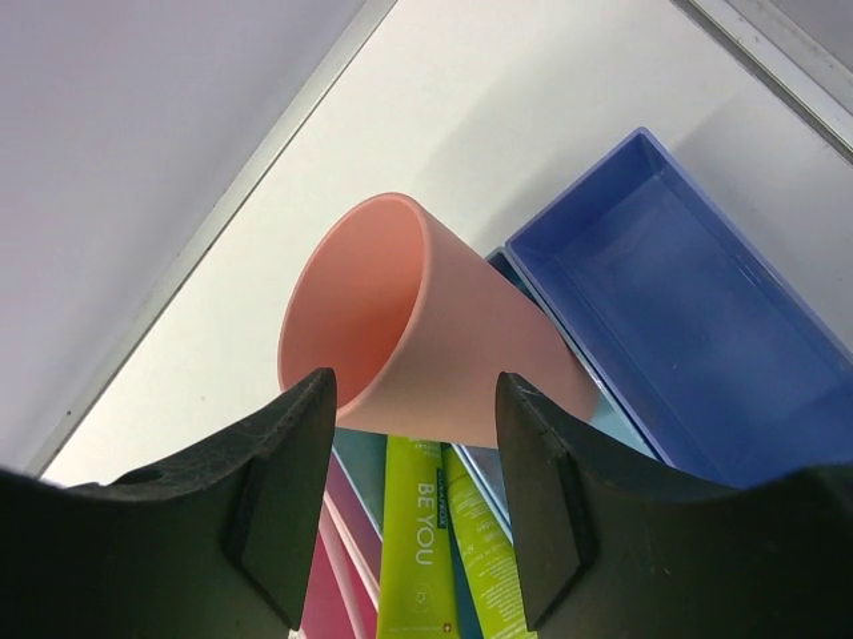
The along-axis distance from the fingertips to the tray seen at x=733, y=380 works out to 2.3 in.
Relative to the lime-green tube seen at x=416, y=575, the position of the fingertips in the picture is higher.
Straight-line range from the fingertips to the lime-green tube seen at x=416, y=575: 6.4 in.
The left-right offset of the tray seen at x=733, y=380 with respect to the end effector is 6.0 in to the right.
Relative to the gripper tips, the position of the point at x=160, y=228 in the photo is higher.
